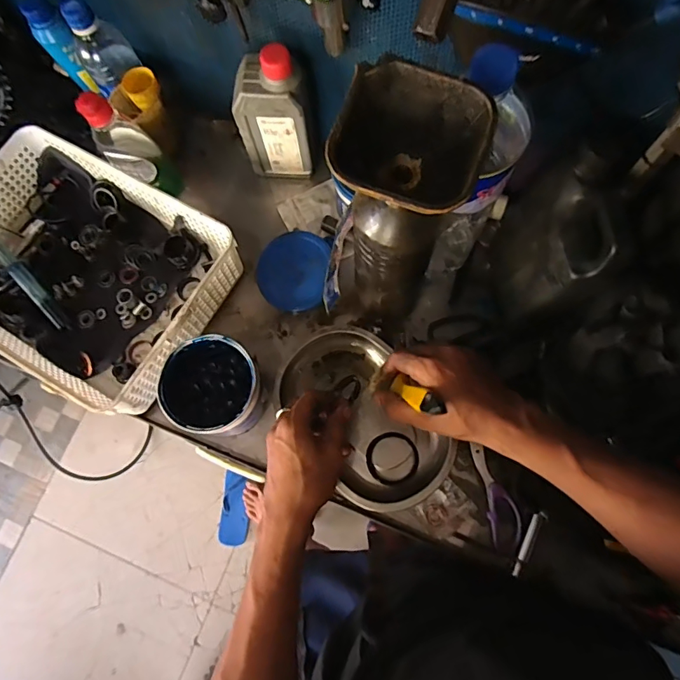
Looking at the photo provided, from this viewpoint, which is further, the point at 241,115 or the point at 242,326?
the point at 242,326

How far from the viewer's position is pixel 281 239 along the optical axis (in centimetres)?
60.7

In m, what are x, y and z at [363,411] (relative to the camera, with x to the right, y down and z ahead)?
(0.028, 0.086, 0.556)

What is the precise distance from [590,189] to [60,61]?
0.632m

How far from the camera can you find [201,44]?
536 millimetres

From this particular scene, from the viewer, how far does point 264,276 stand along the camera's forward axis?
1.965 ft

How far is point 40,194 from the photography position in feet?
2.032

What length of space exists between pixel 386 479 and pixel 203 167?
49.9 centimetres

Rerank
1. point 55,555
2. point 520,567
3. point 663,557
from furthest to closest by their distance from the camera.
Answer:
point 55,555
point 520,567
point 663,557

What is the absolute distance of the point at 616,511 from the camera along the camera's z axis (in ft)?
1.257

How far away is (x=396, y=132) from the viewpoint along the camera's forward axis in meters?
0.325

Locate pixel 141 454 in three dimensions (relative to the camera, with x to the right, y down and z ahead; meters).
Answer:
(-0.599, 0.346, 1.397)

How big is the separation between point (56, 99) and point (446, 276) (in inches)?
23.44

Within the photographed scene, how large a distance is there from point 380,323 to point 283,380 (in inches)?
5.55

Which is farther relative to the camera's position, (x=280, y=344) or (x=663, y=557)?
(x=280, y=344)

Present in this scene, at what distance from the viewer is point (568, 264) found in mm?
427

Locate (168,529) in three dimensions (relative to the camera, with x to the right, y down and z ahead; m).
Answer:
(-0.500, 0.554, 1.352)

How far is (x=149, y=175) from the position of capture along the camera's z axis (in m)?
0.589

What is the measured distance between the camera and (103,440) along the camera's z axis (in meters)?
1.387

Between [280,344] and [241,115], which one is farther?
[280,344]

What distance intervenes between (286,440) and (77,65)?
1.772 feet

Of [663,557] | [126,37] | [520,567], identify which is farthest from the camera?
[126,37]

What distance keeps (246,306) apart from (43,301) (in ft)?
0.807
